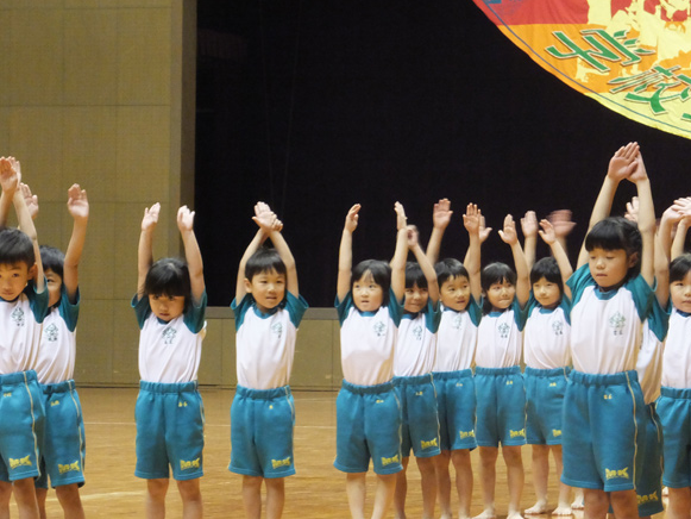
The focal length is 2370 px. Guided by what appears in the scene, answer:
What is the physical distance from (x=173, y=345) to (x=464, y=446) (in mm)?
3104

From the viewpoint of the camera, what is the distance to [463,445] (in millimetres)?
14120

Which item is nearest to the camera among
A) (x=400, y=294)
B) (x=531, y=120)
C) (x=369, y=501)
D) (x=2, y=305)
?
(x=2, y=305)

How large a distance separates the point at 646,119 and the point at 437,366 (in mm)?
10731

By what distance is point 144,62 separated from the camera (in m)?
31.8

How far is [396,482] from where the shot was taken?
1391cm

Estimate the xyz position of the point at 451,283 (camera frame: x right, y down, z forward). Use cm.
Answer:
(66, 15, 1475)

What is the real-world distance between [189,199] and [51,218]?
1895 millimetres

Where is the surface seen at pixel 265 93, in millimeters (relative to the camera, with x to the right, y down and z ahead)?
(-1129, -2351, 33498)

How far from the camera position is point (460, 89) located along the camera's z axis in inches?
1267

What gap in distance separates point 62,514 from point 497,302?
3144mm

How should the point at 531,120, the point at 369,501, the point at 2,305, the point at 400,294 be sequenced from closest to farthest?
the point at 2,305, the point at 400,294, the point at 369,501, the point at 531,120

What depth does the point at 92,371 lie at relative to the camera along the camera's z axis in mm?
32050

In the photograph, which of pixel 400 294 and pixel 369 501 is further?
pixel 369 501

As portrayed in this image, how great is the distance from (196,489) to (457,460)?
297cm

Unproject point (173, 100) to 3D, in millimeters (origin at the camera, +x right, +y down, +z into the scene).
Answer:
(-2316, -2133, 31743)

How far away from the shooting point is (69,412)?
1084 centimetres

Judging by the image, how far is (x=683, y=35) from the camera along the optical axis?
2495 cm

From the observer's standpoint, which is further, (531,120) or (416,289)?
(531,120)

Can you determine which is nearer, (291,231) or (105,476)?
(105,476)

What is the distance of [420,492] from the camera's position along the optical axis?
54.9 ft

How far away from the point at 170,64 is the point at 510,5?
7.20 meters

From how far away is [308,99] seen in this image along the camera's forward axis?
33.3 meters
